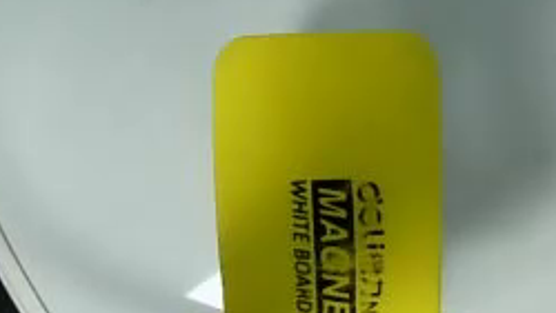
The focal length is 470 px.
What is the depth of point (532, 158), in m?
0.165
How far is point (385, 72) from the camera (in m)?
0.090
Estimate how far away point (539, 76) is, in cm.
16.6
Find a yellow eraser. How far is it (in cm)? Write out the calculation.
Position in the image: (325, 118)
Edge pixels: (221, 256), (439, 256)
Size in pixels = 439 - 221 = 218 px
Physical size: about 4.3 cm
Depth = focal length * physical size / size in pixels = 470 * 4.3 / 218 = 9.3 cm
